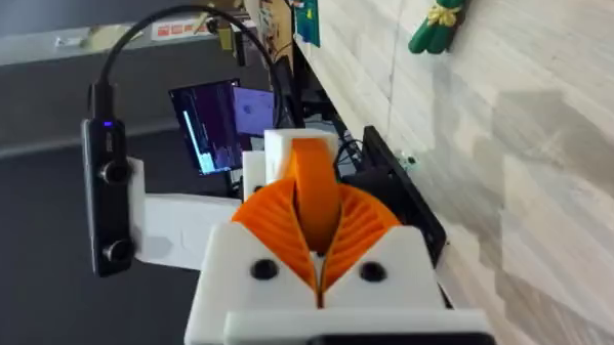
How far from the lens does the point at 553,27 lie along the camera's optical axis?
0.712 feet

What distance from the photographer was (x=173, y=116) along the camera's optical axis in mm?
4189

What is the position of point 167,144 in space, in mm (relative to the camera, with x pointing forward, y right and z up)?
(4013, -1488, 296)

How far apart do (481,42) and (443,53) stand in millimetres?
50

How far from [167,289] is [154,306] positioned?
0.375 feet

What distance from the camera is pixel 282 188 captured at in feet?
0.590

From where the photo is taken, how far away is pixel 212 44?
3769 mm

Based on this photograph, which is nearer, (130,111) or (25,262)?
(25,262)

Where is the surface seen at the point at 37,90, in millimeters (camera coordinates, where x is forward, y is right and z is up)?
(3453, -2479, 756)

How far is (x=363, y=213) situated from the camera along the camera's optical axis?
0.174m

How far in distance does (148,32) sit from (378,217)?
171.23 inches

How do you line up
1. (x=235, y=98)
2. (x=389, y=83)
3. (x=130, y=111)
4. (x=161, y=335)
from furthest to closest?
1. (x=130, y=111)
2. (x=235, y=98)
3. (x=161, y=335)
4. (x=389, y=83)

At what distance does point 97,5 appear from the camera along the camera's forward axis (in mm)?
4271

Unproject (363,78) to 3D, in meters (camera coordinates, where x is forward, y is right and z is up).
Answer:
(0.518, 0.078, 0.131)

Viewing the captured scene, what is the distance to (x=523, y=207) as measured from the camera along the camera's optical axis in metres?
0.271

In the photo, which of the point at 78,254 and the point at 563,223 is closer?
the point at 563,223

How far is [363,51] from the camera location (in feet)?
1.636

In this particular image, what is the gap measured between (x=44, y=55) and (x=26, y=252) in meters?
2.087

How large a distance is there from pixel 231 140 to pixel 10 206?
1757mm

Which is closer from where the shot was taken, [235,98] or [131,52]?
[235,98]

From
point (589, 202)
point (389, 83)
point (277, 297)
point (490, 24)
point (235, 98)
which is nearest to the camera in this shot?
point (277, 297)

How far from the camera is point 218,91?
2.166 m

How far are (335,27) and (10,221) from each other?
2985 mm
